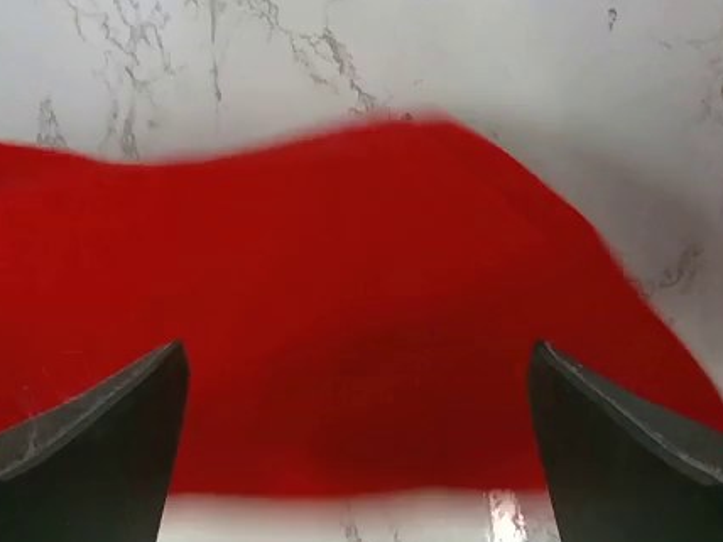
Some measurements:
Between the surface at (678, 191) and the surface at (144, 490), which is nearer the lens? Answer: the surface at (144, 490)
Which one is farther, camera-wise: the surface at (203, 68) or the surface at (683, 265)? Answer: the surface at (203, 68)
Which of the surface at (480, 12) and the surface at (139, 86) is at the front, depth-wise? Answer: the surface at (480, 12)
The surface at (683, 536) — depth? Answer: about 7.8 cm
